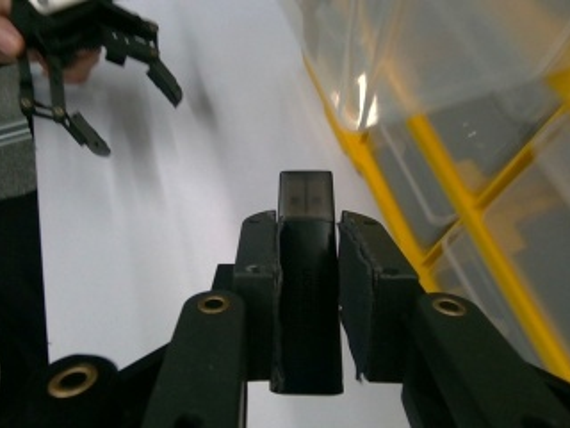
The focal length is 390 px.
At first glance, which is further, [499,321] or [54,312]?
[54,312]

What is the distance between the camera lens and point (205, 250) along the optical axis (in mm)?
341

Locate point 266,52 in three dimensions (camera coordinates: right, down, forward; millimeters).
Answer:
(-22, -188, 449)

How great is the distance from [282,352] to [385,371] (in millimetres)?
23

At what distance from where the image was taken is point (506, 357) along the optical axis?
0.054 metres

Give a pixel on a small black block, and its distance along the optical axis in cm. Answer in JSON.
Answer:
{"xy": [305, 268], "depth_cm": 9.1}

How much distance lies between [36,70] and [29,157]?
1.075 meters

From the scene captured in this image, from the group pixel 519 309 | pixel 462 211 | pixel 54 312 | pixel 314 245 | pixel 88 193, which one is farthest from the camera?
pixel 88 193

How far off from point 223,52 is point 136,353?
338mm

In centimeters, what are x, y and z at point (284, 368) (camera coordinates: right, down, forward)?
(0.0, 3.3, 8.4)

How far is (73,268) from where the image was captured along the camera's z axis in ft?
1.100

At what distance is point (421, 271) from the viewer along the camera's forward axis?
0.303m

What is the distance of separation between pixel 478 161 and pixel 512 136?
0.094ft

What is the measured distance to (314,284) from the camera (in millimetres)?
91

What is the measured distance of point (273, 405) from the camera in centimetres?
28.5

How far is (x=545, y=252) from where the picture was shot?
17.8 centimetres

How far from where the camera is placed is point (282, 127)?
1.312ft

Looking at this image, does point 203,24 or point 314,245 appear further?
point 203,24
